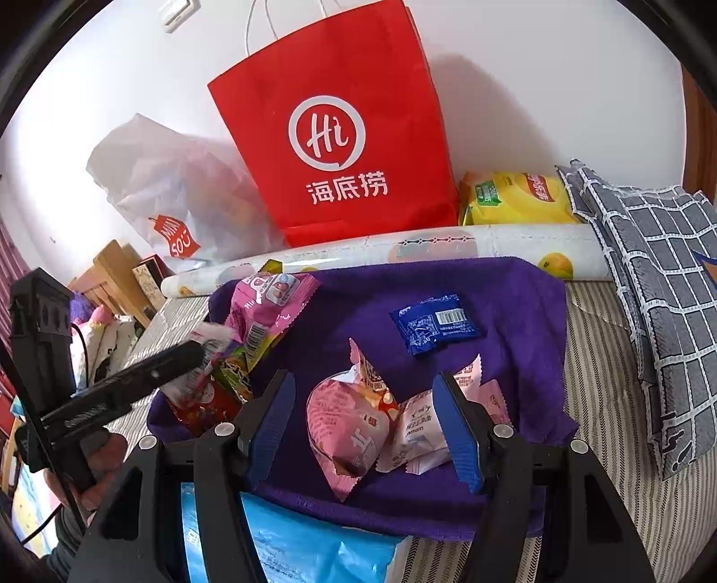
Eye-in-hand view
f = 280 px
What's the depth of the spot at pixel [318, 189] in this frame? 28.8 centimetres
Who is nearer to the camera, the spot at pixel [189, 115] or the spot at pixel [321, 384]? the spot at pixel [321, 384]
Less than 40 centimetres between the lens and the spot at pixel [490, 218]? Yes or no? yes
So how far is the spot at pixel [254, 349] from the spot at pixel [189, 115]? 44.9 centimetres
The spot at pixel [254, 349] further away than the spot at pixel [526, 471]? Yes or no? yes
